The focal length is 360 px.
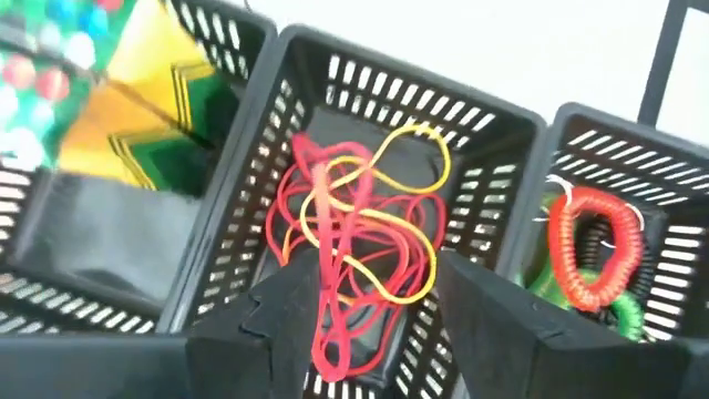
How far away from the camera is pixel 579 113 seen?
0.14 metres

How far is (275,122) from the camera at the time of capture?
152mm

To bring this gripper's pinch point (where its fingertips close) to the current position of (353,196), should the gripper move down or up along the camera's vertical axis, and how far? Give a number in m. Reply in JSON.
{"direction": "up", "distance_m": 0.021}

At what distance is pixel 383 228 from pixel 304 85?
7.7 cm

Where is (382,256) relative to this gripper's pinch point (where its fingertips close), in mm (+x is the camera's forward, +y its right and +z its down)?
(73, 5, 10)

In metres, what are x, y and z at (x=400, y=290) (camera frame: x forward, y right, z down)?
(0.180, 0.025, 0.045)

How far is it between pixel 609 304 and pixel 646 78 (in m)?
0.14

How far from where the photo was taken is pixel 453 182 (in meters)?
0.19

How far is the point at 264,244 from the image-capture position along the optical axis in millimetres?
179

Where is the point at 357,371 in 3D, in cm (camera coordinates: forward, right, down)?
(17.9, 0.3, 8.5)

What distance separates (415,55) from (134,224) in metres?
0.18

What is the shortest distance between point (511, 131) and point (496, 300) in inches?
3.93

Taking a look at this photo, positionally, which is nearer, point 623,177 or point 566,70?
point 623,177

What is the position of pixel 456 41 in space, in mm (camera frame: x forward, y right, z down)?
(208, 62, -93)

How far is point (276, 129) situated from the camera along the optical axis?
6.05 inches

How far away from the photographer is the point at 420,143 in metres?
0.19

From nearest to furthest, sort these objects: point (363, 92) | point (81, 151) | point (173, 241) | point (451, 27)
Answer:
point (81, 151)
point (363, 92)
point (173, 241)
point (451, 27)

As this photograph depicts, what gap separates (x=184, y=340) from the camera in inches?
1.36

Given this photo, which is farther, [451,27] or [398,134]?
[451,27]

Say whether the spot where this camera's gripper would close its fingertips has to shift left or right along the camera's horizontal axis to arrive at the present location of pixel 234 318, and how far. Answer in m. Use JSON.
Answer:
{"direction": "left", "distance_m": 0.031}

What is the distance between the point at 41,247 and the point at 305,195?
135 millimetres

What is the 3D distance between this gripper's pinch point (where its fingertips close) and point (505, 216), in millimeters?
62

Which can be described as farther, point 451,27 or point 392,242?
point 451,27

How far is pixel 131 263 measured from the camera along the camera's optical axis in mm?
180

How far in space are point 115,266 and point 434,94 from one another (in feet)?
0.57

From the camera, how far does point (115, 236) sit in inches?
7.10

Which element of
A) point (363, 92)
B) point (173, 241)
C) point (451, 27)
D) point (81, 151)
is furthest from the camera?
point (451, 27)
